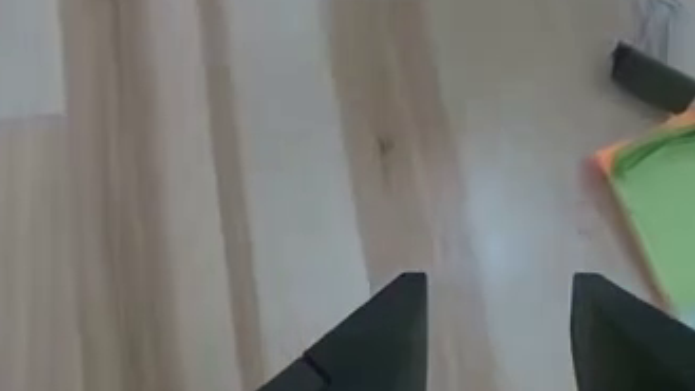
> After a 70 millimeters push forward along its pointing axis, is the end effector still shy of the black binder clip at x=655, y=58?
yes
> How much should the hand move in the plane perpendicular to the gripper's axis to point right at the black binder clip at x=655, y=58 in mm? Count right and up as positive.
75, 5
